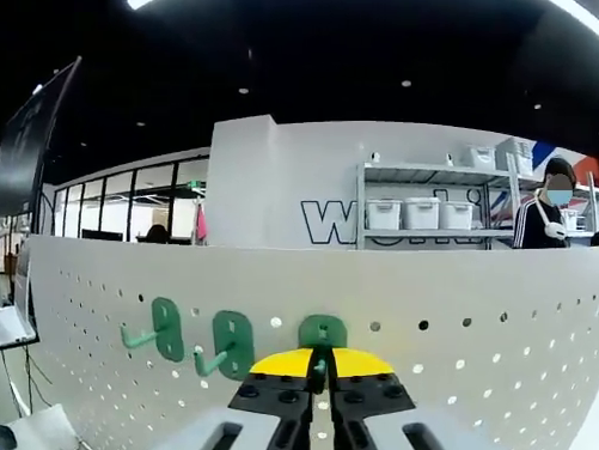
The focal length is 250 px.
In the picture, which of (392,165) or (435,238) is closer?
(392,165)

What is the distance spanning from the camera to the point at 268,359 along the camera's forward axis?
0.288 feet

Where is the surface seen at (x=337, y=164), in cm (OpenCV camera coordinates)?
(40.4, -64.7, 263.1)

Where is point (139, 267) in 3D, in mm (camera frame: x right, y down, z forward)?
(-111, 28, 148)

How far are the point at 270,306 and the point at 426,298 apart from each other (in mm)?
80

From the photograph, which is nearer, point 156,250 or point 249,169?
point 156,250

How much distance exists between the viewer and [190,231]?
3.455 meters

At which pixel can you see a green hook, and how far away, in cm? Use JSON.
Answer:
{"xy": [323, 332], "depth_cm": 11.8}

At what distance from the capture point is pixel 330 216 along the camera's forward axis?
259.4 centimetres

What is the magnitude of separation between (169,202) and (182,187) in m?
0.335

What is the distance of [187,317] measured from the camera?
13.7cm

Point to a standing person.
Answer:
(551,217)

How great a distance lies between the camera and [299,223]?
8.681 ft

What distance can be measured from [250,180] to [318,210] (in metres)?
0.799

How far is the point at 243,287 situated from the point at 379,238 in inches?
95.12

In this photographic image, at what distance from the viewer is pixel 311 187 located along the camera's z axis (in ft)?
8.734

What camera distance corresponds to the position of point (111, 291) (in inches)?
6.08

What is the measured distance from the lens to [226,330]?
5.16 inches

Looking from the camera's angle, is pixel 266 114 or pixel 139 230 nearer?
pixel 266 114
